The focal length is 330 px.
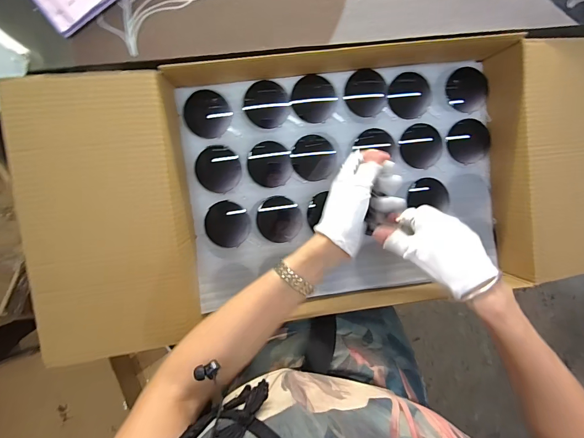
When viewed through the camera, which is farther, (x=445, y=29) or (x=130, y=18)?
(x=445, y=29)

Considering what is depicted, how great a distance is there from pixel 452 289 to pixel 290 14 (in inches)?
14.07

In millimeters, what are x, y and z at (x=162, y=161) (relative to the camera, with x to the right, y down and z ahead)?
(-149, -67, 377)

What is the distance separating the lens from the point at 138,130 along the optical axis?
0.370 metres

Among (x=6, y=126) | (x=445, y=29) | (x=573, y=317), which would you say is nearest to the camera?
(x=6, y=126)

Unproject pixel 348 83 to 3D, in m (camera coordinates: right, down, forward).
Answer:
(0.078, -0.191, 0.451)

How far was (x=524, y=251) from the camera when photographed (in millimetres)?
442

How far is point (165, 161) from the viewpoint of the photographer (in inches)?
14.91

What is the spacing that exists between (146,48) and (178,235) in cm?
22.0

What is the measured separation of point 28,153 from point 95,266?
0.460 feet

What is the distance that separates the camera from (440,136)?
472 mm

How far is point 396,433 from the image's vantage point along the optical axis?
0.222 meters

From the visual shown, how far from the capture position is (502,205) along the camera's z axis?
0.474 m

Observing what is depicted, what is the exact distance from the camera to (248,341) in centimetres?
35.7

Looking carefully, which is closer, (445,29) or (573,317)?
(445,29)

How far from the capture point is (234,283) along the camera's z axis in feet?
1.590

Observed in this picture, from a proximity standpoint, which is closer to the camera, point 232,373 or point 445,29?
point 232,373

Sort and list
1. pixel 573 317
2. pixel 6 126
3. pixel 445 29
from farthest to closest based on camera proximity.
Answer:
pixel 573 317 > pixel 445 29 > pixel 6 126

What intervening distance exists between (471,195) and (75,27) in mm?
552

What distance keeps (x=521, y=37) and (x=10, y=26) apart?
602 millimetres

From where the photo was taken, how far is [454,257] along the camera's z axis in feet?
1.193

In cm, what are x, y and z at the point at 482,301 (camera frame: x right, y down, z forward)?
(18.6, 8.0, 32.9)

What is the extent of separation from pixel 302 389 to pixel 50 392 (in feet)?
2.382
